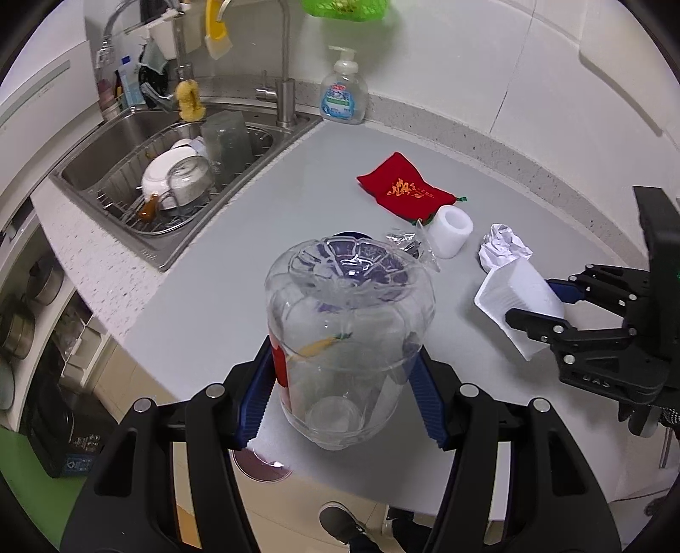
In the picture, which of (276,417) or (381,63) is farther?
(381,63)

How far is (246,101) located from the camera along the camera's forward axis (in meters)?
0.492

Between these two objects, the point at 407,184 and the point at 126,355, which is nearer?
the point at 126,355

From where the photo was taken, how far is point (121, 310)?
210 millimetres

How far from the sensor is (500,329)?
0.791 ft

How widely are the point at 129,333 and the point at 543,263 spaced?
53.5 cm

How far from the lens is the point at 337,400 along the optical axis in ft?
0.306

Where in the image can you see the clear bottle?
[349, 332]

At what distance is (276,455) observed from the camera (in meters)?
0.166

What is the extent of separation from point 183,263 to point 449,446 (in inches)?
11.18

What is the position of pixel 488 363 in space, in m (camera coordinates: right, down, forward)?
(0.148, 0.087, 0.220)

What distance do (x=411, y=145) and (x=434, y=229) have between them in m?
0.234

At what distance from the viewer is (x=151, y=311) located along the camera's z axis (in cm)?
21.5

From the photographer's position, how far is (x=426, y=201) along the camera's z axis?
30.2cm

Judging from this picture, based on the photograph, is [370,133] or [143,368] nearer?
[143,368]

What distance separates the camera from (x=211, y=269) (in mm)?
248

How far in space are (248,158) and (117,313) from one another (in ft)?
1.056

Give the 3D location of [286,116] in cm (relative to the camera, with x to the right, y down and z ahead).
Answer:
(-9.8, -29.2, 40.9)
